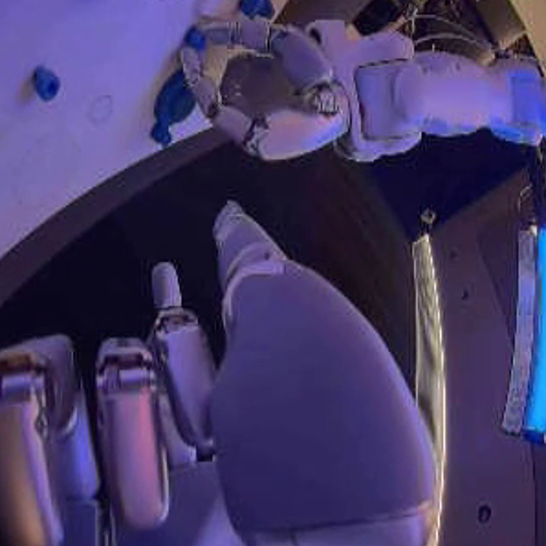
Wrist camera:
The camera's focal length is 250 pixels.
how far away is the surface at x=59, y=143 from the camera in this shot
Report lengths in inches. Approximately 5.5 inches
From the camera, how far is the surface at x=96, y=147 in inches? Approximately 7.3 inches
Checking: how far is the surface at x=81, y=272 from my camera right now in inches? Approximately 10.5 inches
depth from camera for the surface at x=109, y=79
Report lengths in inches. Approximately 5.8 inches
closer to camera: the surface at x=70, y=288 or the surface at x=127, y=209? The surface at x=70, y=288
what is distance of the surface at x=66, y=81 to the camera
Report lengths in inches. Approximately 4.4 inches
